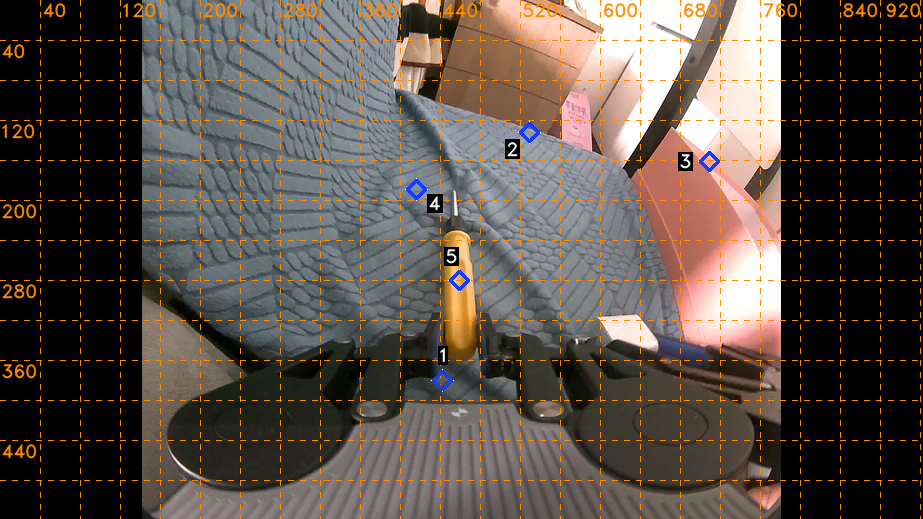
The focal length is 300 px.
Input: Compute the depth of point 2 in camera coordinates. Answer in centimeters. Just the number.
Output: 38
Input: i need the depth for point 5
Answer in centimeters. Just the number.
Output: 16
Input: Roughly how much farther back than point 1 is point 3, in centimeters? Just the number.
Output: 16
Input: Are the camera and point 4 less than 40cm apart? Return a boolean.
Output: True
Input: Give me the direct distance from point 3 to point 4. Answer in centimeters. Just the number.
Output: 42
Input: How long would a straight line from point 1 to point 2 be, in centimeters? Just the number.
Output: 33
